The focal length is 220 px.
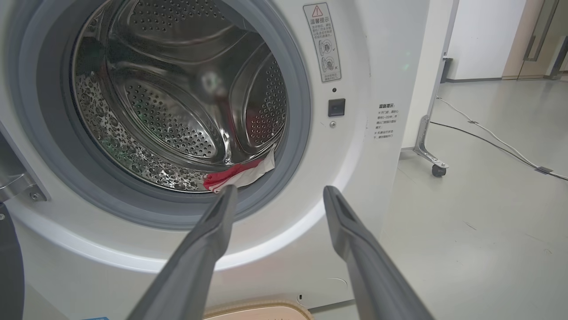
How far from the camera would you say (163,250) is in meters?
0.33

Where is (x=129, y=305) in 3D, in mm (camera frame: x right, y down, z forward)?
(-256, 219, 349)

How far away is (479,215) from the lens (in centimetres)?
71.9

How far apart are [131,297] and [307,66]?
429 millimetres

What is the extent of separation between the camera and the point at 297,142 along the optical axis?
0.27 meters

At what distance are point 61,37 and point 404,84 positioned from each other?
0.37m

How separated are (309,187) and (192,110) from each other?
41.4 cm

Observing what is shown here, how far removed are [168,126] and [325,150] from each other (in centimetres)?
47.6

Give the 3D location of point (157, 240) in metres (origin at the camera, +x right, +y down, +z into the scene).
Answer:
(-0.187, 0.100, 0.317)

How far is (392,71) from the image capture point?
23.3cm

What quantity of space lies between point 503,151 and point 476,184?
46.1 centimetres

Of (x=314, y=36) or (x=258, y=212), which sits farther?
(x=258, y=212)

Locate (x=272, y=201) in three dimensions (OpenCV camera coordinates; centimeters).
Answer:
(-1.7, 4.2, 31.5)

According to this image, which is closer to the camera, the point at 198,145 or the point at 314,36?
the point at 314,36

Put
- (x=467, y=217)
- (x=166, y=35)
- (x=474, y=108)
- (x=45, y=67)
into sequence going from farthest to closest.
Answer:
(x=474, y=108) → (x=467, y=217) → (x=166, y=35) → (x=45, y=67)

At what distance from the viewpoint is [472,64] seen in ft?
8.46

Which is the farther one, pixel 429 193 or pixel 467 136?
pixel 467 136

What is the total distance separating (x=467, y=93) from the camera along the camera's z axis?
221.2cm

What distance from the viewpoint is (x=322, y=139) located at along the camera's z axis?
279 millimetres

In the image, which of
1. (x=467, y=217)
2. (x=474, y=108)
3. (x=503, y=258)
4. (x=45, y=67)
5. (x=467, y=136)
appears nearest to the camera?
(x=45, y=67)

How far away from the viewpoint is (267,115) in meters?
0.60

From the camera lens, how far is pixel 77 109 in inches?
11.33

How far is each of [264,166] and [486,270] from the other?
65.0 centimetres
